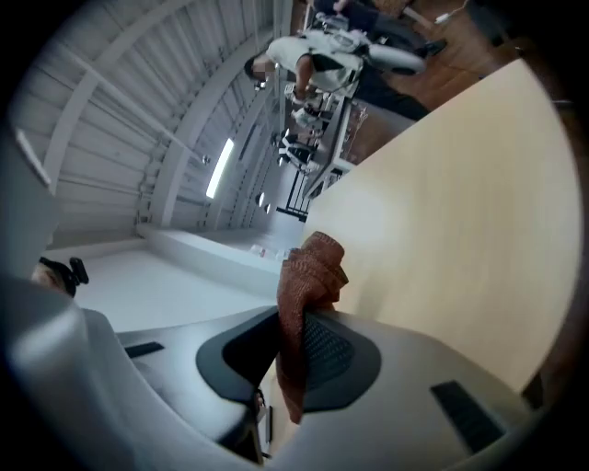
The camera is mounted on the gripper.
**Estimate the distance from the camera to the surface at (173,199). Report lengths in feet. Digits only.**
5.8

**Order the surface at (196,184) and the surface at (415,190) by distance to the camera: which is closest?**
surface at (415,190)

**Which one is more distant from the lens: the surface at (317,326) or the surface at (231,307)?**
surface at (231,307)

